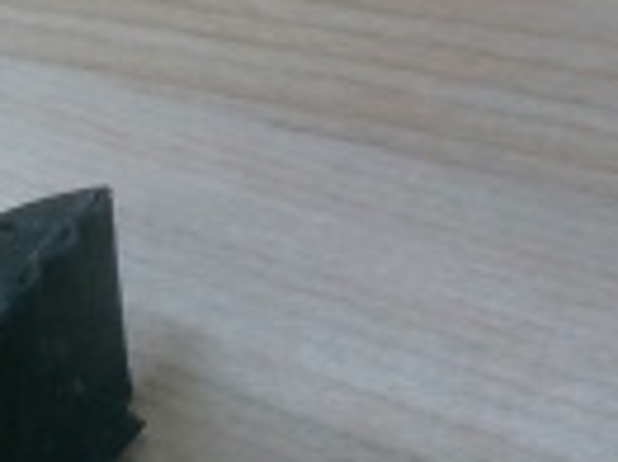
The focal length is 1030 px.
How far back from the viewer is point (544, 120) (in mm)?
115

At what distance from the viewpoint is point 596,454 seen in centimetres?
9.8

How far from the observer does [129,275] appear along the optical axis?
113mm

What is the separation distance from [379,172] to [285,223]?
1.2 cm

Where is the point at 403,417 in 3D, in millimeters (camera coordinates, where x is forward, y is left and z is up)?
(102, -10, -18)

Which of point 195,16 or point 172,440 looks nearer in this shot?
point 172,440

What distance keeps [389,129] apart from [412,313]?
0.074ft

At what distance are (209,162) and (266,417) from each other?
1.19 inches

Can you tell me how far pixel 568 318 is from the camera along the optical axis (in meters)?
0.104

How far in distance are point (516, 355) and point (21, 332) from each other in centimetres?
5.0

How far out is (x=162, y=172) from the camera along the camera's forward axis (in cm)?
11.8

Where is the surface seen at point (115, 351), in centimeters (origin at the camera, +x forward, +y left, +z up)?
(10.2, 1.8, -1.1)

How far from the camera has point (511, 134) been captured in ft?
0.375

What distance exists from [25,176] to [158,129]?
0.050 feet

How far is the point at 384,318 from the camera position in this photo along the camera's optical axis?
0.350 feet

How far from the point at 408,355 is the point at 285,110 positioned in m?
0.033

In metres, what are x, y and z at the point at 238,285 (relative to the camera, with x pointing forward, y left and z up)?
(0.111, 0.007, -0.006)

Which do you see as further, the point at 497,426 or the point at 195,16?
the point at 195,16

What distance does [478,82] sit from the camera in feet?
0.386

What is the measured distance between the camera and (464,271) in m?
0.108
